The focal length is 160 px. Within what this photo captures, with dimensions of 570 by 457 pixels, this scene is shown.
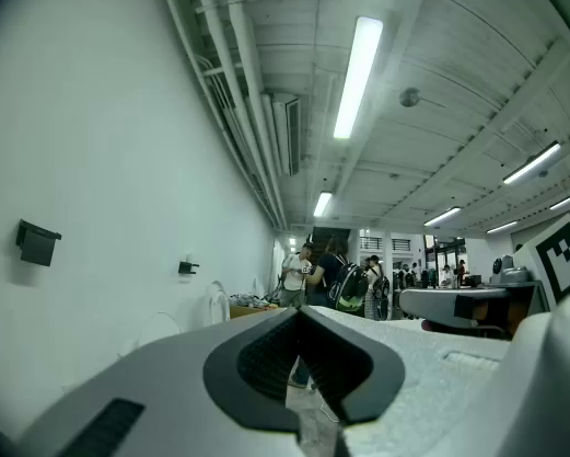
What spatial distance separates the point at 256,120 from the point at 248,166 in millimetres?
972

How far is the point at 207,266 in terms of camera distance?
1724 millimetres

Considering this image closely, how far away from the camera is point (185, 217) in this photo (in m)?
1.342

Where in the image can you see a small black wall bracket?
(36, 242)

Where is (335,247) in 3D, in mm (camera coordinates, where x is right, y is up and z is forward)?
(536, -203, 1708)

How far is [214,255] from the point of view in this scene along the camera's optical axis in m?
1.893

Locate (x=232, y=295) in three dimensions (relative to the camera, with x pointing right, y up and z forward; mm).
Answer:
(-807, -1017, 2396)

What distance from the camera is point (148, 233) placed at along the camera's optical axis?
950mm

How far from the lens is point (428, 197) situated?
2.912 metres

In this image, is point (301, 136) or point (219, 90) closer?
point (219, 90)

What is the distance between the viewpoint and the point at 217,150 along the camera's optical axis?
5.631ft

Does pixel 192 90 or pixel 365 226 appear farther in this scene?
pixel 365 226

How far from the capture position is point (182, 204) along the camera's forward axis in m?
1.279

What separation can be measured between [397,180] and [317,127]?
1.913 metres

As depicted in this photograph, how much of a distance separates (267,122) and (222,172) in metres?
0.798

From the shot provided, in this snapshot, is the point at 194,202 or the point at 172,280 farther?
the point at 194,202

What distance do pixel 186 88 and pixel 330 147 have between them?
1891 mm

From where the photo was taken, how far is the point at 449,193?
256.0 centimetres
